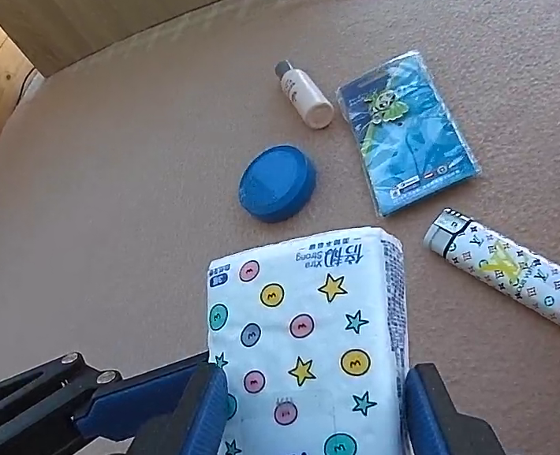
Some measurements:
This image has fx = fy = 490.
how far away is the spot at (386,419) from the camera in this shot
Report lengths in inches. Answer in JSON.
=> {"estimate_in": 4.1}
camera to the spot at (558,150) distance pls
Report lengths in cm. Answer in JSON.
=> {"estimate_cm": 21.6}
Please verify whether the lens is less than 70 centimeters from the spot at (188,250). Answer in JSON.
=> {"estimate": true}
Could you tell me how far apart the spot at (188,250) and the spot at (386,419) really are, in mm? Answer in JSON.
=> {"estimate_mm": 245}
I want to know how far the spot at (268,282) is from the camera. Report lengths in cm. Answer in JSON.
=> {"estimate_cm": 12.8}
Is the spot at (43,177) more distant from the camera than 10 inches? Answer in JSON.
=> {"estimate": true}
